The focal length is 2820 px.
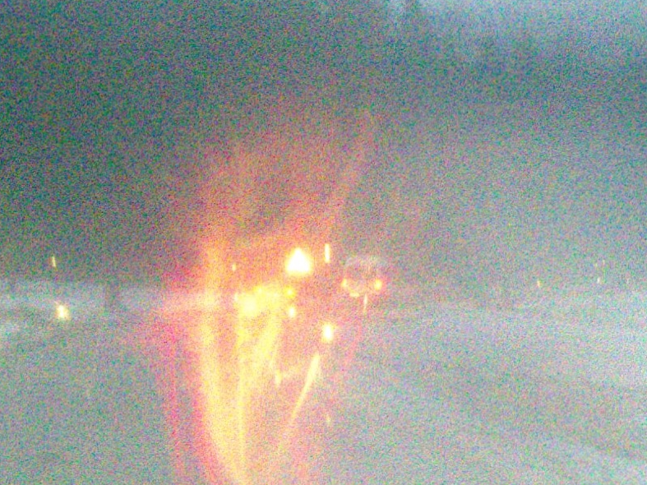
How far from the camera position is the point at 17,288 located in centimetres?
5238

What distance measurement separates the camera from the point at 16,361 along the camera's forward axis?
52.3m

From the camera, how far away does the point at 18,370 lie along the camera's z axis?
52315 mm

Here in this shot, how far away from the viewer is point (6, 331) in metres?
52.1
